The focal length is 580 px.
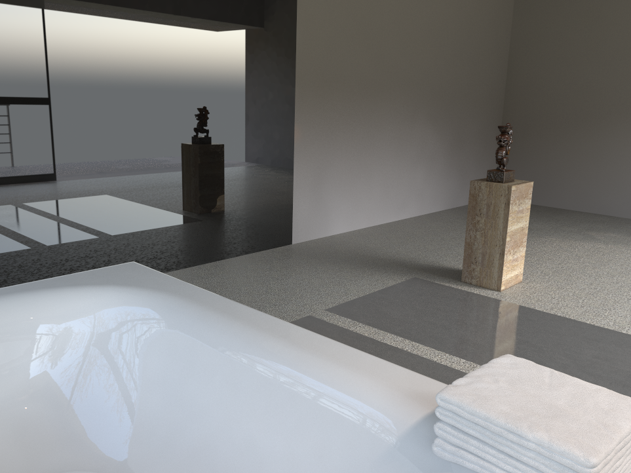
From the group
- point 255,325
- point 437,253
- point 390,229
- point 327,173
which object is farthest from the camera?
point 390,229

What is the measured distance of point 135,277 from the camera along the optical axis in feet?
7.30

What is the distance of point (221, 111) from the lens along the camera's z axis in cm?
407

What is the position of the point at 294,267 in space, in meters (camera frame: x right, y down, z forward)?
(-0.15, 0.22, 4.18)

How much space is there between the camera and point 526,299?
3.64 meters

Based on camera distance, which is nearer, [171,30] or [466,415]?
[466,415]

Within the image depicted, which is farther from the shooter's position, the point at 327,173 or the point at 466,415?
the point at 327,173

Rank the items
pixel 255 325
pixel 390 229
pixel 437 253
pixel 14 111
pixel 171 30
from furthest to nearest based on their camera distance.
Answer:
pixel 390 229, pixel 437 253, pixel 171 30, pixel 14 111, pixel 255 325

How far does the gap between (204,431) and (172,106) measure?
2.56m

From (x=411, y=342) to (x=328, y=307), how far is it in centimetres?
62

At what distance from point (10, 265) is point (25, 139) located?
0.69m

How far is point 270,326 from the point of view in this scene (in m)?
1.79

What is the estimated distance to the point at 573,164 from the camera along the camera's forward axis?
6721 millimetres

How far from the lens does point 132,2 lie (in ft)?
11.3

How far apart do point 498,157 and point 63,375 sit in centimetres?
286

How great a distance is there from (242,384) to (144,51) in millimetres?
2580

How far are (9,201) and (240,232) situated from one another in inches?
65.1

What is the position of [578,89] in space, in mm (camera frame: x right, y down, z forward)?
(2985, -1671, 6556)

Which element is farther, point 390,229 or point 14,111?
point 390,229

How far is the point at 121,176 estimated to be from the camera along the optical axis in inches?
142

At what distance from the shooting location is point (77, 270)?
11.5 feet

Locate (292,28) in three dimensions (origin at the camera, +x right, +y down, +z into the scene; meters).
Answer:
(-0.17, -1.58, 4.41)

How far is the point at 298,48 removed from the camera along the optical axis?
4492 mm
